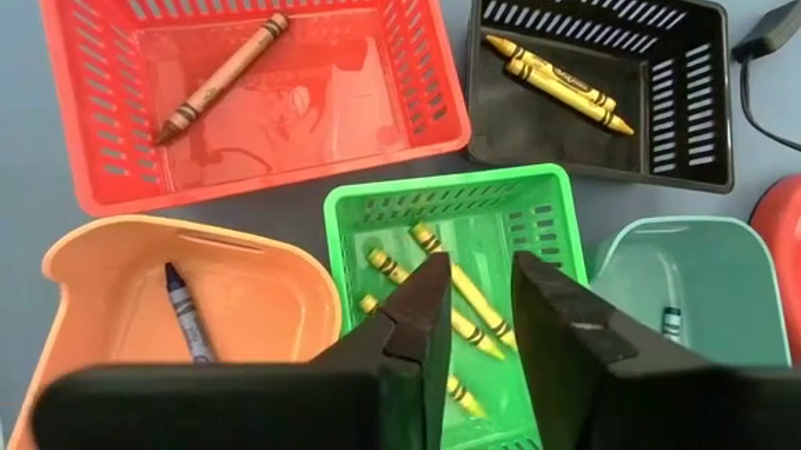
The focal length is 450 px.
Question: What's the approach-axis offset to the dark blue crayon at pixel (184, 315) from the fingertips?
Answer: About 0.075 meters.

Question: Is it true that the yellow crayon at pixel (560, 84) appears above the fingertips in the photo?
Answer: Yes.

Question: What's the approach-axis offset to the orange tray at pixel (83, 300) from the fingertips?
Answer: About 0.053 meters.

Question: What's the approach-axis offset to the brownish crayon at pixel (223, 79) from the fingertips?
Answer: About 0.131 meters.

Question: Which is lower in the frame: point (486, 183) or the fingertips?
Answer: The fingertips.

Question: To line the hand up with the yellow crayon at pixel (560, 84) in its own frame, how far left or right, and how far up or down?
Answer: 0.062 meters right and 0.025 meters up.

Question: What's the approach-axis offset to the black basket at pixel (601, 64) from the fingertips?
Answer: About 0.208 meters.

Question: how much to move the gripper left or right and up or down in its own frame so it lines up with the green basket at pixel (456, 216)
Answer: 0.001 meters left and 0.041 meters down.

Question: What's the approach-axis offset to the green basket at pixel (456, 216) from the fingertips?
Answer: About 0.134 meters.

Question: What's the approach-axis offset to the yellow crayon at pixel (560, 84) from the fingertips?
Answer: About 0.183 meters.

